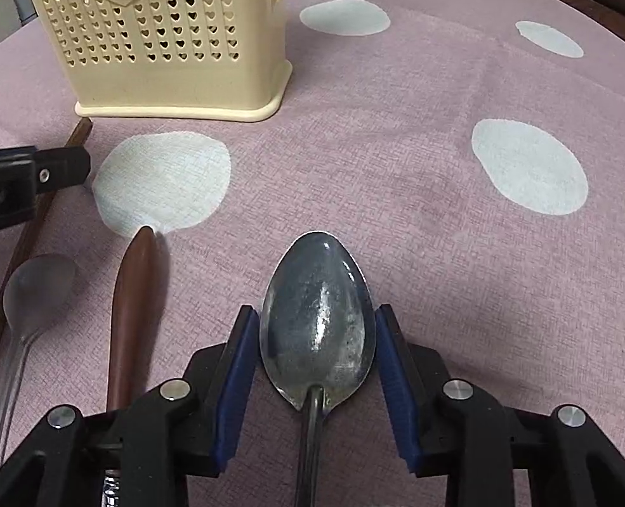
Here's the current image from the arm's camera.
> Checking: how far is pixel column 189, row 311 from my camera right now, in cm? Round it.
13 cm
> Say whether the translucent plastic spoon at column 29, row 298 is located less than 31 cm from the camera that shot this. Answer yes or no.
yes
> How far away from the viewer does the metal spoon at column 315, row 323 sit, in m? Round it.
0.11 m
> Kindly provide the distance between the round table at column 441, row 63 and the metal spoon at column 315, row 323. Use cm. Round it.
20 cm
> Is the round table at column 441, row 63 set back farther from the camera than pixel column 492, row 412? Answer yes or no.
yes
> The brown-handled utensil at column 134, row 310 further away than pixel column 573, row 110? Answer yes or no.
no
